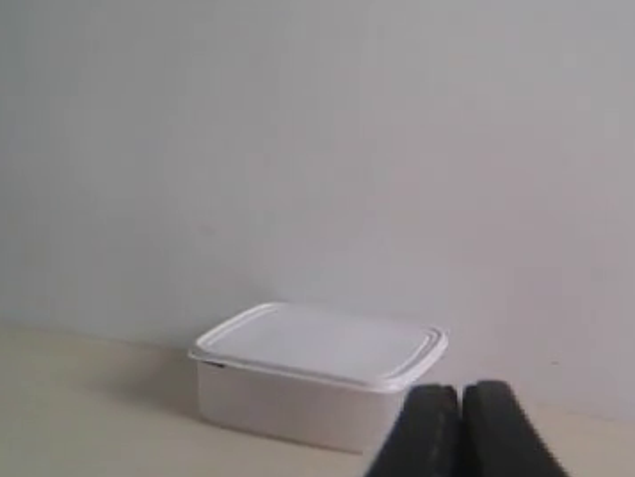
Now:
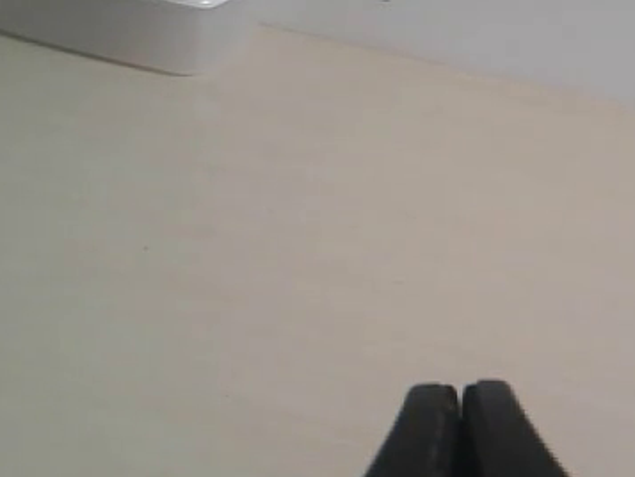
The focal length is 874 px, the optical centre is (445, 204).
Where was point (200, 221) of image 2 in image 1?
out of view
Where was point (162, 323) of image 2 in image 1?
out of view
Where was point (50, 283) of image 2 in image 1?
out of view
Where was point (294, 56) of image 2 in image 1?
hidden
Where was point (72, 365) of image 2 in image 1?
out of view
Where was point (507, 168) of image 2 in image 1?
out of view
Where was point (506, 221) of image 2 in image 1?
out of view
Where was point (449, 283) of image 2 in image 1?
out of view
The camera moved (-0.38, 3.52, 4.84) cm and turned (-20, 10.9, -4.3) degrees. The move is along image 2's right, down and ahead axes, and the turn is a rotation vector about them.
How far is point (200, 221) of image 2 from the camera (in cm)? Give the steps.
In image 1: out of view, so can't triangulate
Depth by eye ~ 46.9 cm
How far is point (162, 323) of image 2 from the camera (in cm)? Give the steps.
In image 1: out of view, so can't triangulate
Depth by eye ~ 39.8 cm
